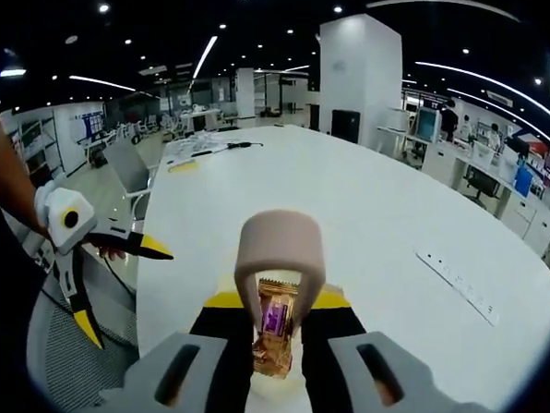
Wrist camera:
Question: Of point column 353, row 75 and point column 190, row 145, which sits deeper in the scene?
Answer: point column 353, row 75

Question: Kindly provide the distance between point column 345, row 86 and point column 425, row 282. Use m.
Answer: 3.06 metres

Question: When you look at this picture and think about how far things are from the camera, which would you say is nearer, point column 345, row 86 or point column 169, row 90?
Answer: point column 345, row 86

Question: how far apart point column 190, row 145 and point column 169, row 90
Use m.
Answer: 6.33 metres

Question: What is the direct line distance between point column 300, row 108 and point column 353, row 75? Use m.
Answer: 3.62 metres

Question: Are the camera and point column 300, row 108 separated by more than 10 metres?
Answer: no

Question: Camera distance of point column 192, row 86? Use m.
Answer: 5.38 metres

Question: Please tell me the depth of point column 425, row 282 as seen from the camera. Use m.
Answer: 0.29 metres

